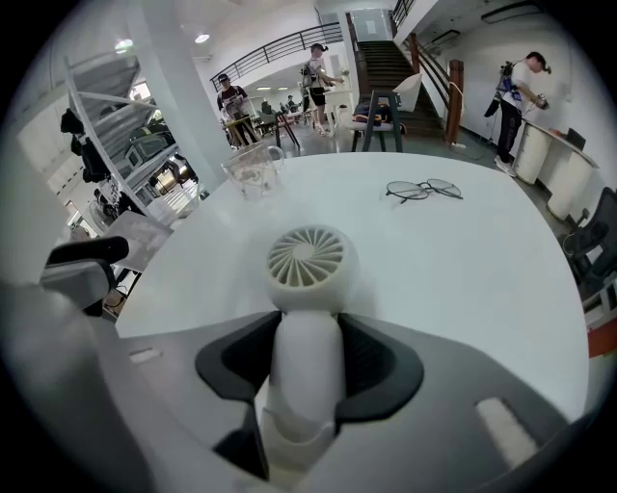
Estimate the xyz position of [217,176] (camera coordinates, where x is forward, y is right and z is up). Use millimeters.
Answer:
(816, -637, 433)

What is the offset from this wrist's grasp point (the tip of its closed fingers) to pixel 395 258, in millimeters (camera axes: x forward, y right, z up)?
(19, 85, 37)

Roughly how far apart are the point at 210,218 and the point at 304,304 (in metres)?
0.294

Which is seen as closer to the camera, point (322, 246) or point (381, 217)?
point (322, 246)

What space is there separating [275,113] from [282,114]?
132mm

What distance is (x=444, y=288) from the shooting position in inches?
3.77

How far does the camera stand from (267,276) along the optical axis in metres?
0.093

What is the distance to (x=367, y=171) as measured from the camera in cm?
23.8

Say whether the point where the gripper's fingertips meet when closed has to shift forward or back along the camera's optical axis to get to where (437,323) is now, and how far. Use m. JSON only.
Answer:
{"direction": "back", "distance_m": 0.024}

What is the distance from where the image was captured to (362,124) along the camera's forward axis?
671 mm

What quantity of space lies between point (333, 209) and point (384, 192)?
81mm

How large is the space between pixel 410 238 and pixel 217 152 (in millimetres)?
1140

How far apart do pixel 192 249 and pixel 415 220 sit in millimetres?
341

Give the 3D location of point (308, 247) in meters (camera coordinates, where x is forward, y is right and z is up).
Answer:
(0.100, -0.003, -0.004)

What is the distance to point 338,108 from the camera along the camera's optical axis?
7.805 ft

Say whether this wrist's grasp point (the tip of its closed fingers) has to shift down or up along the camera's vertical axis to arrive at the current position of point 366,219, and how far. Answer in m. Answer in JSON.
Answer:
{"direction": "up", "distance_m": 0.080}

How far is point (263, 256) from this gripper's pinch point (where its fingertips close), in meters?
0.085

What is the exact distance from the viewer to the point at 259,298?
5.14 inches

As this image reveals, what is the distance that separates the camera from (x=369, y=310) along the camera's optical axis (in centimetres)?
10.4

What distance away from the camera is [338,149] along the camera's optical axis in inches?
66.24

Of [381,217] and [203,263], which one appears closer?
[381,217]

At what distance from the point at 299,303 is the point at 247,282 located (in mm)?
90

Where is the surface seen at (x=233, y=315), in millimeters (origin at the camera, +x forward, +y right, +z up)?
(124, -78, -73)

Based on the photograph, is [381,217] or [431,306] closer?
[431,306]

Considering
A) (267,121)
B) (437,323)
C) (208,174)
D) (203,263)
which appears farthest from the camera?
(267,121)

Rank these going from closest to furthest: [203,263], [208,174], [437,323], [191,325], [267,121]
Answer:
[437,323], [191,325], [203,263], [208,174], [267,121]

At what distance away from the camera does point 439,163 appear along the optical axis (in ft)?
0.727
